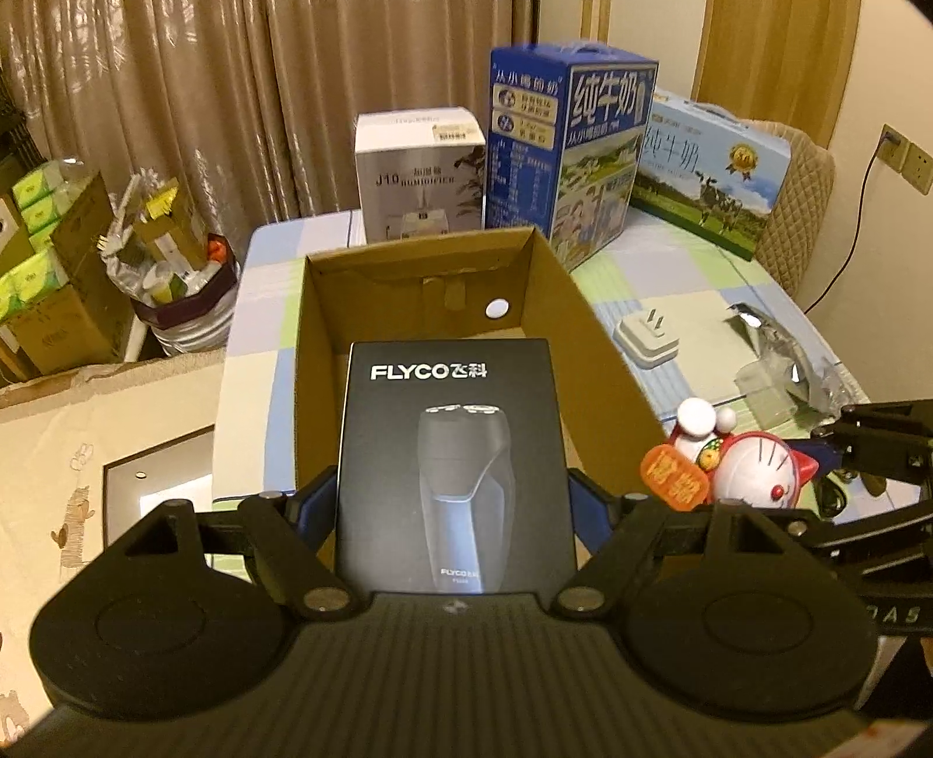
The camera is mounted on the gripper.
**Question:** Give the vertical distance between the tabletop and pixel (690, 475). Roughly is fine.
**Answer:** 195 millimeters

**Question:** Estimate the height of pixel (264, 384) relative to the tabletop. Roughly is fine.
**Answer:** 0 millimeters

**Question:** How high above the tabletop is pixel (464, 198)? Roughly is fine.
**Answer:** 113 millimeters

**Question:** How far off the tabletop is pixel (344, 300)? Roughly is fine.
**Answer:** 73 millimeters

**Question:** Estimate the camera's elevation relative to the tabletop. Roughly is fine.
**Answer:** 335 millimeters

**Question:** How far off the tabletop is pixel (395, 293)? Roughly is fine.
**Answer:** 73 millimeters

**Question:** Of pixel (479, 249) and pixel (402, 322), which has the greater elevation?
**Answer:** pixel (479, 249)

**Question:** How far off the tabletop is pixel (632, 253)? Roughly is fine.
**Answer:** 0 millimeters

